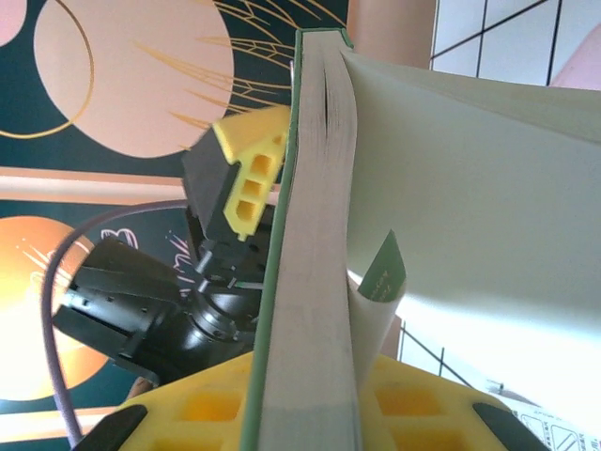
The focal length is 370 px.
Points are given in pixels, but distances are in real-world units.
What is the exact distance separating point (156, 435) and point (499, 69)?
45.5 cm

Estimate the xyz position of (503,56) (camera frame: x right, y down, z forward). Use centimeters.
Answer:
(21.4, -18.2, 38.6)

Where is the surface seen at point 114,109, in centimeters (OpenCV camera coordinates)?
(-25.3, -16.3, 49.9)

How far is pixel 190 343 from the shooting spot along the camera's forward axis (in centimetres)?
25.2

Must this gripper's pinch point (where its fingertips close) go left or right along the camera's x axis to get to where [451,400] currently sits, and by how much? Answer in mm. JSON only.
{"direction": "right", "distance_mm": 24}

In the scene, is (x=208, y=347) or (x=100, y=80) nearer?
(x=208, y=347)

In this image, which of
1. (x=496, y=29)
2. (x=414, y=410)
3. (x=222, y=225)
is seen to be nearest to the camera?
(x=414, y=410)

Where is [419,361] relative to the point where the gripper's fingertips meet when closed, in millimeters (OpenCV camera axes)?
(168, 153, 433)

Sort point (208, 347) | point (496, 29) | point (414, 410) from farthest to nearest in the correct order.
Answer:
point (496, 29) > point (208, 347) > point (414, 410)

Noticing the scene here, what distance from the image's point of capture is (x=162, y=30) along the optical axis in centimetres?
50.1

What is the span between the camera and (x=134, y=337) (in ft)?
0.80

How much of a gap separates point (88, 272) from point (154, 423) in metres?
0.20

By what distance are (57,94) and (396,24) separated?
48.6cm

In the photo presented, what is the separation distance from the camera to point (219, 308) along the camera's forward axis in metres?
0.24

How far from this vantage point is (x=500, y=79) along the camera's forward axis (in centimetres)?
38.6

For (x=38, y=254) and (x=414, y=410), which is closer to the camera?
(x=414, y=410)

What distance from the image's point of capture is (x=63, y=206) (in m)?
0.50

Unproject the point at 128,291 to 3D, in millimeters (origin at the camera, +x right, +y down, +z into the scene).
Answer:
(-110, 40, 236)

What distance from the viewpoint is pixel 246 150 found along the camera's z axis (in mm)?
167

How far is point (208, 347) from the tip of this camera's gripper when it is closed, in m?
0.18

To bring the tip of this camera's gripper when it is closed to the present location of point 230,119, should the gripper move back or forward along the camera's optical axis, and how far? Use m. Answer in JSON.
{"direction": "forward", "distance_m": 0.088}

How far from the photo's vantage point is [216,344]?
0.25m

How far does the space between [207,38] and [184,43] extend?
0.03 meters

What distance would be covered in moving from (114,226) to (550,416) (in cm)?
53.7

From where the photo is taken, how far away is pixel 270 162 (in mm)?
176

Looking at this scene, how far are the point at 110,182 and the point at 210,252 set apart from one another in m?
0.41

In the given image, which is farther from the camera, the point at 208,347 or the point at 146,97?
the point at 146,97
